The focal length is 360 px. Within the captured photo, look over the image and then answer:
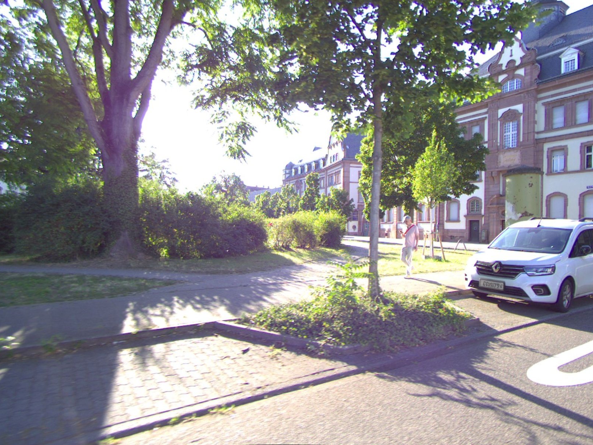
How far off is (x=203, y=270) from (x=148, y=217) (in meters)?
3.14

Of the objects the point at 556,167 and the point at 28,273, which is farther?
the point at 556,167

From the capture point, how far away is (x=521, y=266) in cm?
722

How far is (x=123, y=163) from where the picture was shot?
37.4 ft

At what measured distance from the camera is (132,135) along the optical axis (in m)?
12.2

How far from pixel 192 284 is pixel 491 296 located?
6.45m

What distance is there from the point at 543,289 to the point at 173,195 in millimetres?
11341

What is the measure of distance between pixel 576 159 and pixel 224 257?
36.4 m

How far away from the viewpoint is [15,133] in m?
14.2

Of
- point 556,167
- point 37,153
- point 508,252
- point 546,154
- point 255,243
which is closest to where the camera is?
point 508,252

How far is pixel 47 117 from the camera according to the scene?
1151 cm

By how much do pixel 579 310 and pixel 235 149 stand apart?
1068cm

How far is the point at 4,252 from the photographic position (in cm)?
1321

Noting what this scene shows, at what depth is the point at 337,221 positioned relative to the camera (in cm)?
2197

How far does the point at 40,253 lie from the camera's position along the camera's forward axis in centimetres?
1162

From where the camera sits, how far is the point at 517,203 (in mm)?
17225

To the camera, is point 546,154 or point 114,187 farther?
point 546,154

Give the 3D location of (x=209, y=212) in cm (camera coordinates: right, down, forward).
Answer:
(-308, -33, 1280)

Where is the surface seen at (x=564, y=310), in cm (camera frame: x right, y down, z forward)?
(506, 161, 705)

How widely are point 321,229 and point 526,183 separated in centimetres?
1017

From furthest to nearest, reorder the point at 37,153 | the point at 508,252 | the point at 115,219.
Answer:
the point at 37,153
the point at 115,219
the point at 508,252

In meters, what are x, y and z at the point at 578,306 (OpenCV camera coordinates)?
(5.62, 1.61, 7.44)

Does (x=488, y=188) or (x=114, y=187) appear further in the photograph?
(x=488, y=188)
